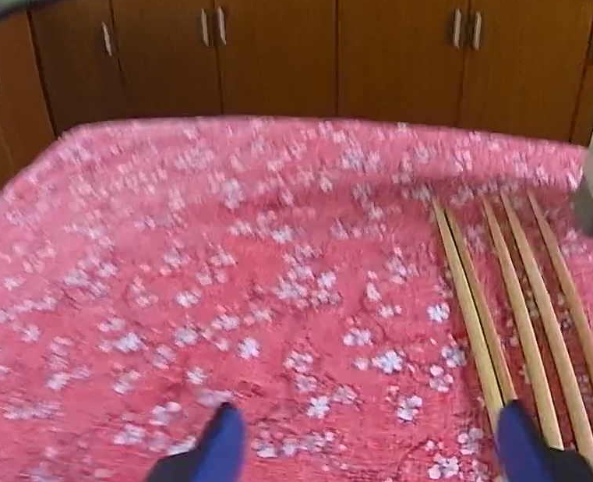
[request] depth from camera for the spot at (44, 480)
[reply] I'd estimate 16 cm.
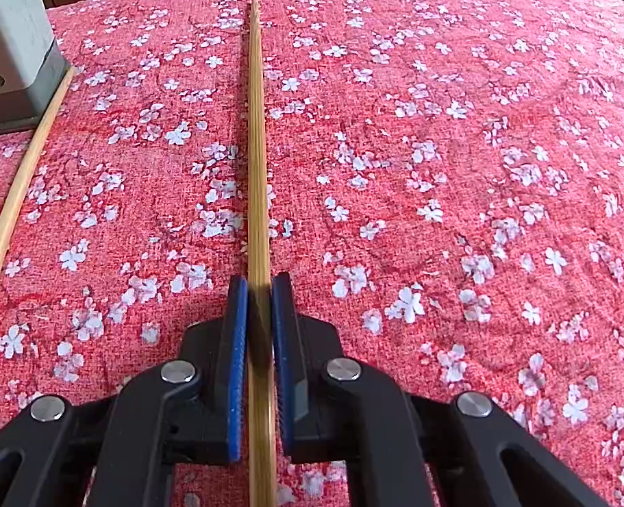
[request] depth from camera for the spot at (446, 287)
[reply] I'd estimate 14 cm.
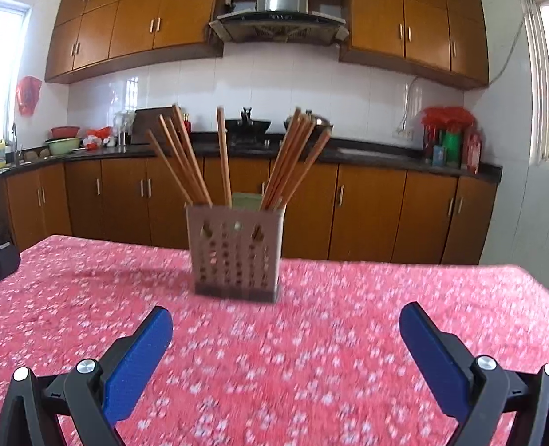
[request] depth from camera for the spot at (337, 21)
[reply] I'd estimate 128 cm.
